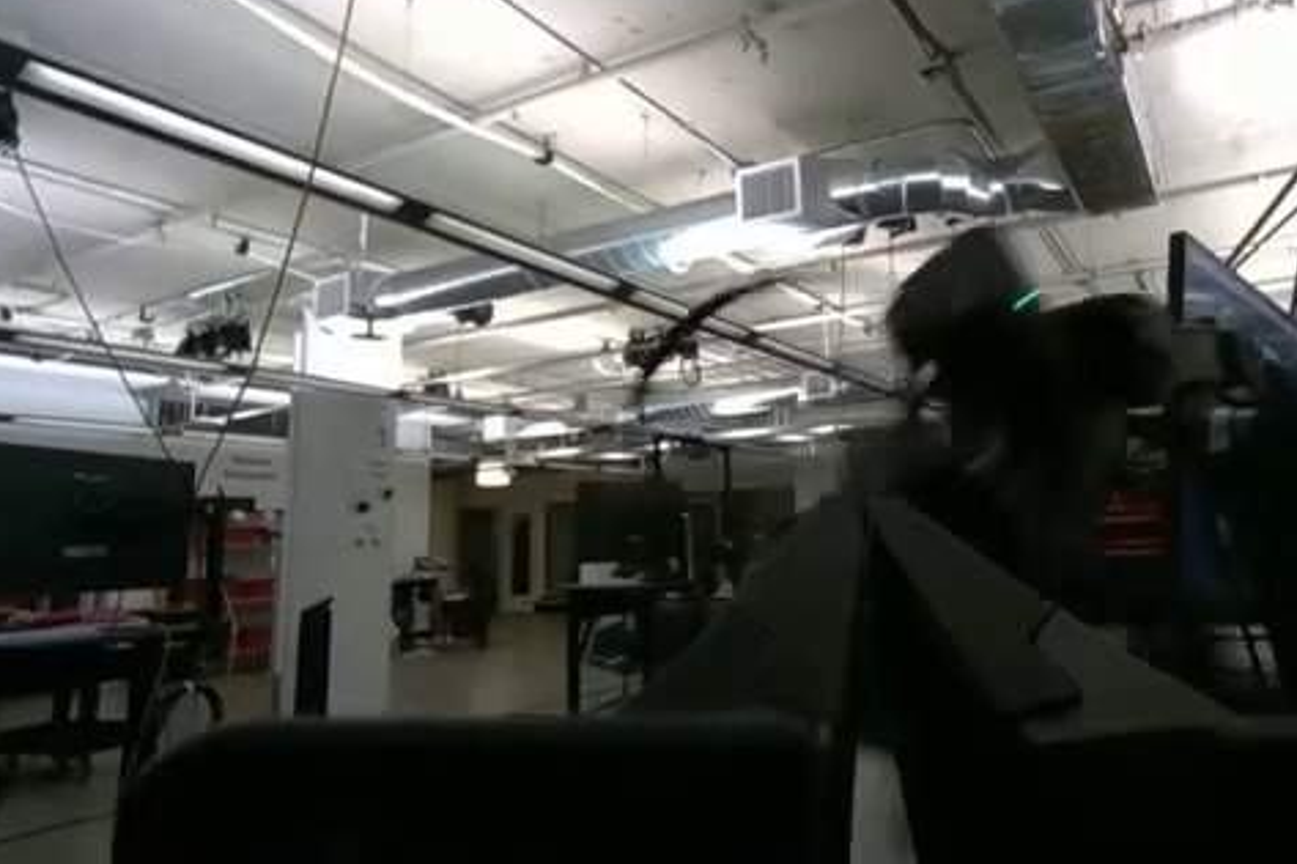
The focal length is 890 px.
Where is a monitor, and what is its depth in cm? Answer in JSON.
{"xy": [58, 519], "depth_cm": 200.8}
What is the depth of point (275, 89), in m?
2.998
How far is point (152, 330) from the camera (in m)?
4.399
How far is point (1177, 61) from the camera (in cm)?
306.3
